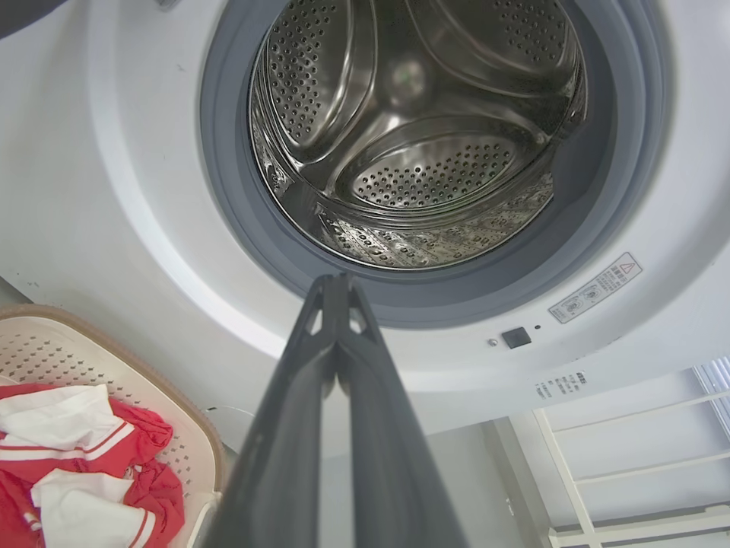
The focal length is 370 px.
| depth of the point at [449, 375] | 16.7 inches |
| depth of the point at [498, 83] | 23.1 inches |
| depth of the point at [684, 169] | 10.8 inches |
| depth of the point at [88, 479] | 13.9 inches |
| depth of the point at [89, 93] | 10.5 inches |
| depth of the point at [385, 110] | 25.3 inches |
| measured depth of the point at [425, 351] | 16.5 inches |
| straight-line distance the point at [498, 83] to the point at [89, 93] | 21.7 inches |
